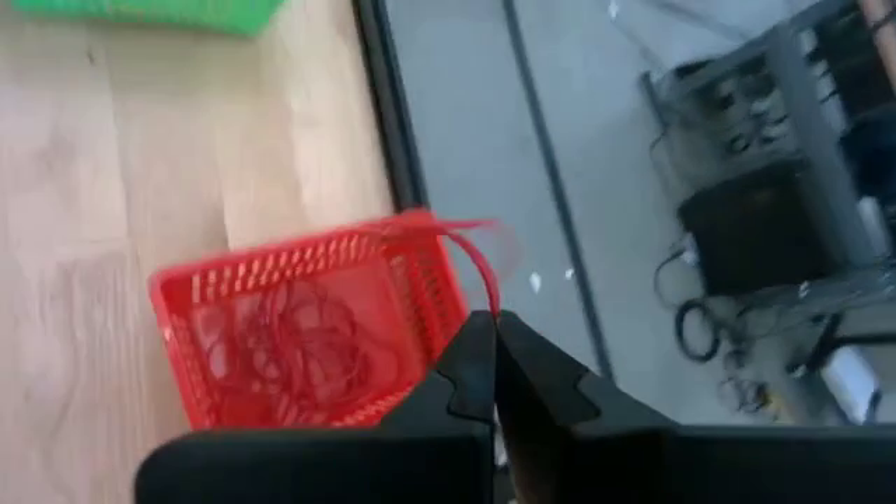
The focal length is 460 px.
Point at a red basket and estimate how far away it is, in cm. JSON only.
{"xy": [310, 322], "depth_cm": 27.6}
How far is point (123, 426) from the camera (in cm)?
21.9
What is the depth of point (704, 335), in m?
1.968
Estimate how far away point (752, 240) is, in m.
1.869
